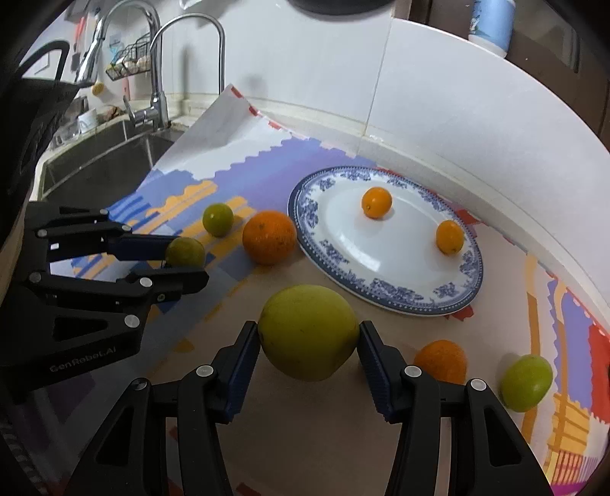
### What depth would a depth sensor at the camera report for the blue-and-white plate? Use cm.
20.0

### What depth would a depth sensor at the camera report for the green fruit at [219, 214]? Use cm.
18.7

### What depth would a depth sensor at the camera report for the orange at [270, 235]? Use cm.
16.4

